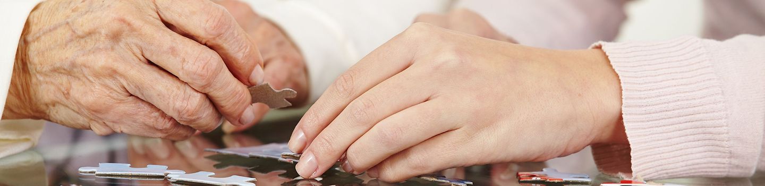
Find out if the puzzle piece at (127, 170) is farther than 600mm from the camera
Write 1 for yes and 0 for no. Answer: 0
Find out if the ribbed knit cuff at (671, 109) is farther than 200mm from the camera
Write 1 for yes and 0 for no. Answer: 1
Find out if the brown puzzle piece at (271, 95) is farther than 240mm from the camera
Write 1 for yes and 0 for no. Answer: 1
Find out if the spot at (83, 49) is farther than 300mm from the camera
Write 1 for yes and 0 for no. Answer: 1
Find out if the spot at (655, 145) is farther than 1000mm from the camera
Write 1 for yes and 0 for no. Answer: 0
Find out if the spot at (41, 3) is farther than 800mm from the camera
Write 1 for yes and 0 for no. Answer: 0
